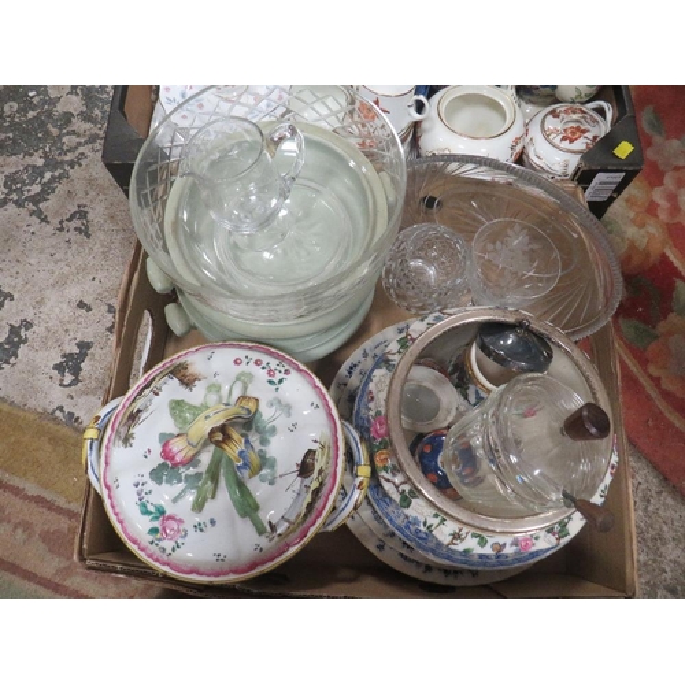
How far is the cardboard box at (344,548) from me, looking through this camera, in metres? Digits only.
0.868
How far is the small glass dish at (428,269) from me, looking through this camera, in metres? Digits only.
0.900
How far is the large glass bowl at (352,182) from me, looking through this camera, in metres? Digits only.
0.807
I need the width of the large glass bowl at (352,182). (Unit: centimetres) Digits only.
24.6
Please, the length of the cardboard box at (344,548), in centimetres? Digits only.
49.8
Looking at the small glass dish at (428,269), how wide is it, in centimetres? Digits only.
8.8
